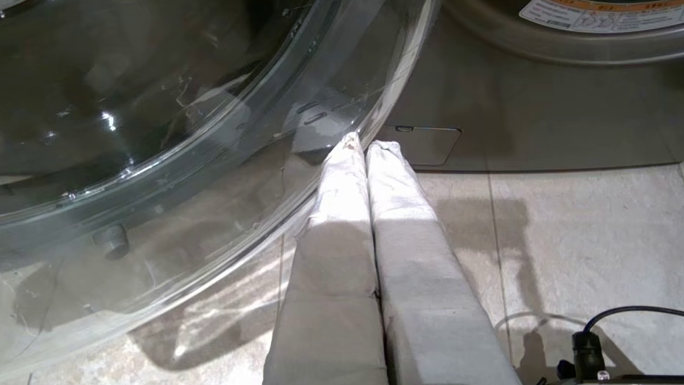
Find the real distance, not the image one, between the surface at (509, 41) and the surface at (571, 225). Measure in centimetres. Roughly is fine. Number only. -> 38
Camera-to-surface at (683, 71) range, in centimetres? Roughly is fine. Number only. -> 57
between the surface at (526, 249) and the surface at (509, 41) which is further from camera -> surface at (526, 249)
camera to the surface at (571, 225) distance pls
Measure in centimetres. Roughly is fine. Number only. -> 78
which is deeper the surface at (625, 42) or the surface at (594, 183) -> surface at (594, 183)
Along the viewing direction, how far away is the surface at (542, 246), in centimetres? Roughly is fine. Number only. -> 76
I need the actual distance from the surface at (625, 42) to the surface at (526, 249), not the on-screen one. Measure in centimetres. Roughly is fine. Number only. -> 33
